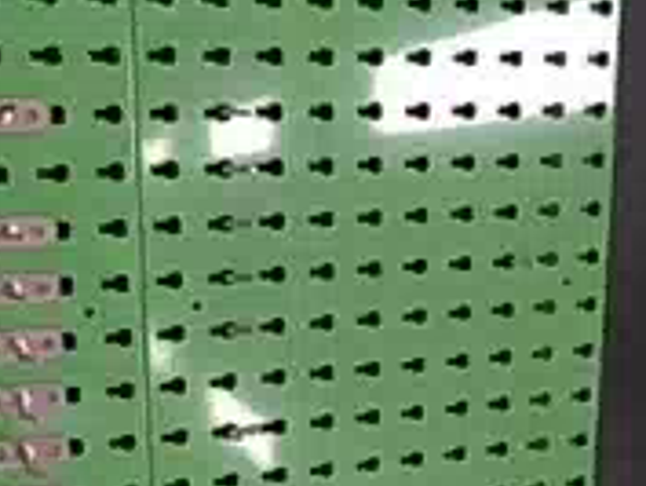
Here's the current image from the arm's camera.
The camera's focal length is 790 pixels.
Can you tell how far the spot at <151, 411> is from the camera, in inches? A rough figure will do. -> Roughly 28 in.
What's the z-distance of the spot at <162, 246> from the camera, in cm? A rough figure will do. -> Roughly 71 cm.
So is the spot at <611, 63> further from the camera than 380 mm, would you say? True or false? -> True.
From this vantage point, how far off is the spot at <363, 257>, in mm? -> Roughly 785 mm.
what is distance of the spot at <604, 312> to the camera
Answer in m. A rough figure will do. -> Roughly 0.98 m.
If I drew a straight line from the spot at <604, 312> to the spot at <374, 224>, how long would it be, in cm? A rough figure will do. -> Roughly 35 cm.
